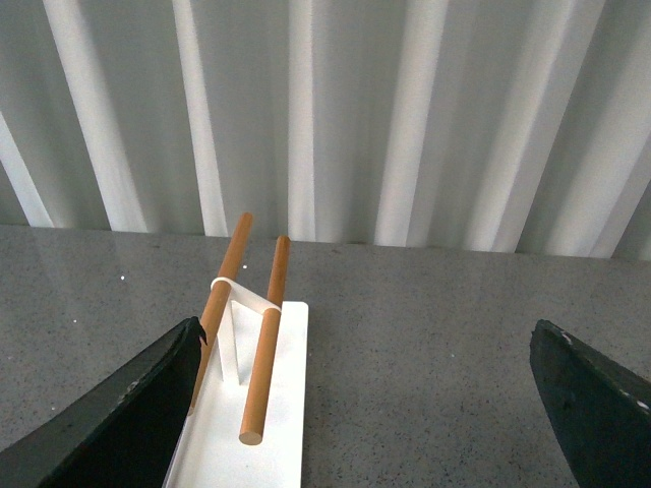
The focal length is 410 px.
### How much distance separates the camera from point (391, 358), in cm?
45.8

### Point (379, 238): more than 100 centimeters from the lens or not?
no

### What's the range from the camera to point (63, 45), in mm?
506

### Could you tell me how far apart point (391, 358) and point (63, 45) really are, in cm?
55.7

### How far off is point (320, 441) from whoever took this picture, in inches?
14.4

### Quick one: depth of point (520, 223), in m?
0.653

